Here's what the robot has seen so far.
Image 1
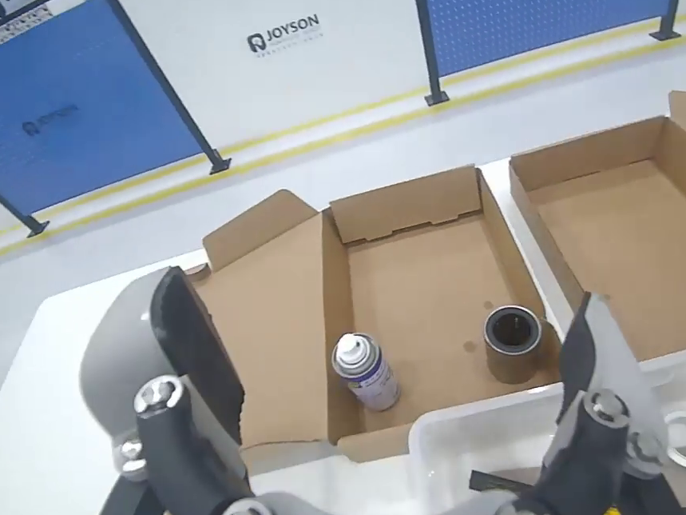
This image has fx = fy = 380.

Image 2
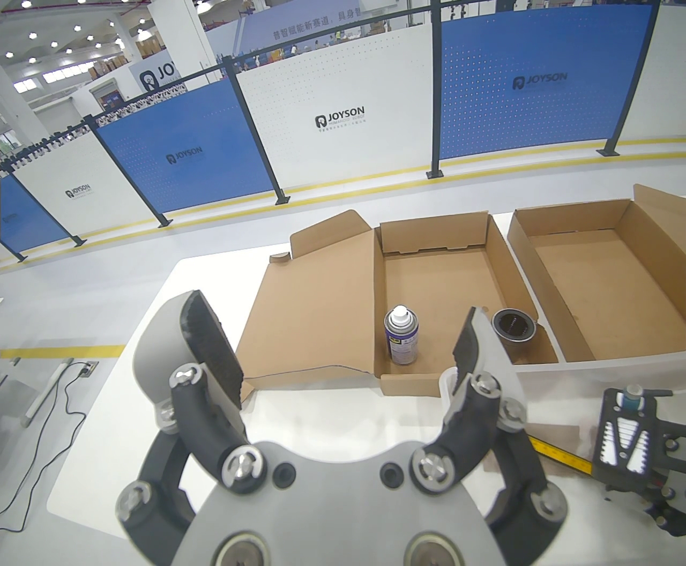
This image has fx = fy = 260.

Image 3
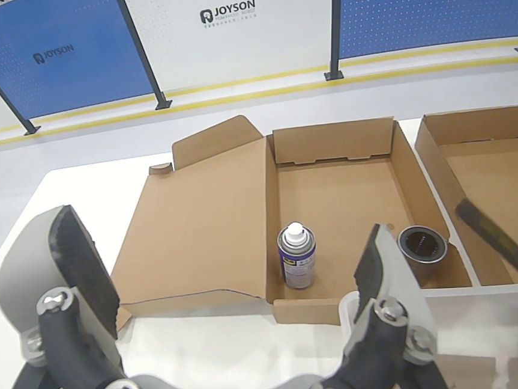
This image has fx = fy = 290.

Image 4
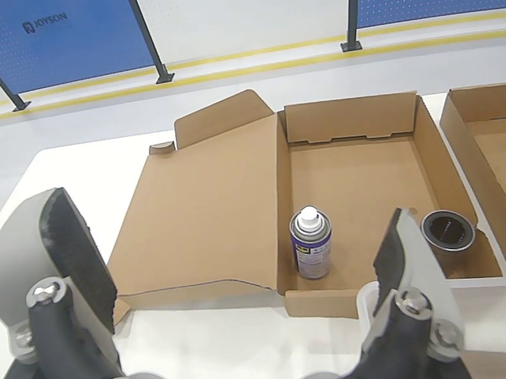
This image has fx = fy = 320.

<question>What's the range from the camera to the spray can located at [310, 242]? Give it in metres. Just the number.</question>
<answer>0.325</answer>
